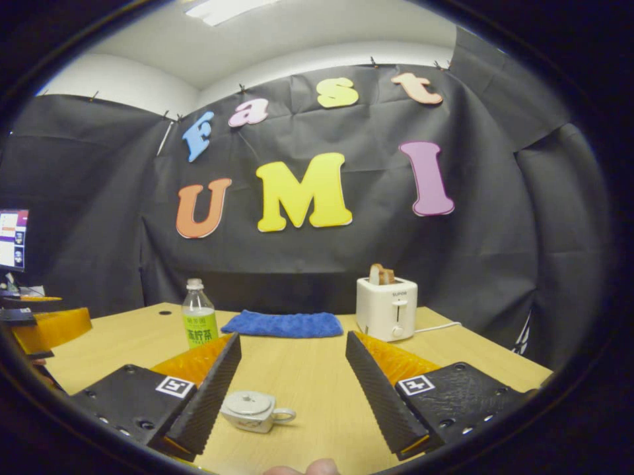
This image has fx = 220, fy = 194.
Can you tell how far the folded blue towel at 282,324 is from the camera?
55.9cm.
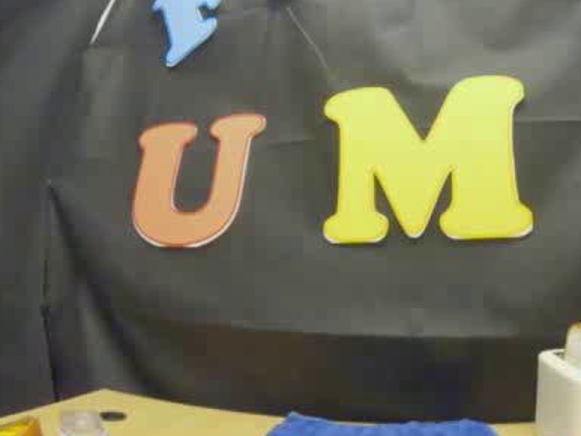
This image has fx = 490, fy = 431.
Can you tell how far pixel 83,307 is from the camera?
103.9cm.
